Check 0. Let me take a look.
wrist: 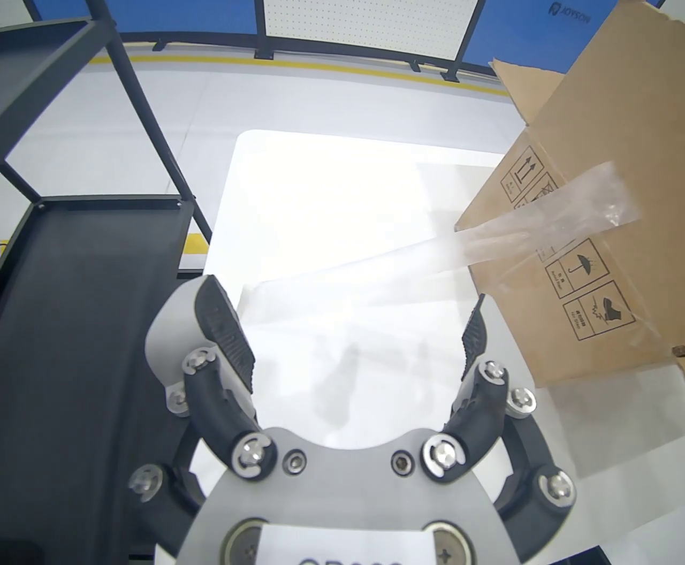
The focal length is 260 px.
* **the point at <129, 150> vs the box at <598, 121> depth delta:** 97.2 cm
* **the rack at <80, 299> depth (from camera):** 46.2 cm
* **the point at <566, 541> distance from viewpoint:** 21.4 cm
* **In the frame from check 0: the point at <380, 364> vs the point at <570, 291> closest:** the point at <570, 291>
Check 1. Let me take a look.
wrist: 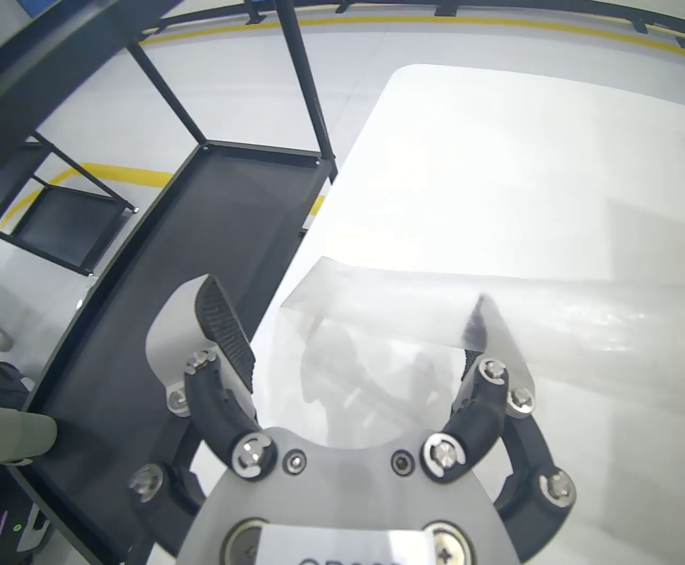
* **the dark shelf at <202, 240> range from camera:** 52.4 cm
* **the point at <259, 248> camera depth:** 49.3 cm
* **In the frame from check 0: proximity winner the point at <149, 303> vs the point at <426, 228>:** the point at <426, 228>
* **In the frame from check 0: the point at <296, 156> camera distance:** 41.6 cm
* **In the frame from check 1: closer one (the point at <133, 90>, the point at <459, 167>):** the point at <459, 167>
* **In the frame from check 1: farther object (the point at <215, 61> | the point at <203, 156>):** the point at <215, 61>
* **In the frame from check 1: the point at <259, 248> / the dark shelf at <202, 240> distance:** 13.7 cm
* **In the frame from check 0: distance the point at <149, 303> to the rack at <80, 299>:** 13.2 cm
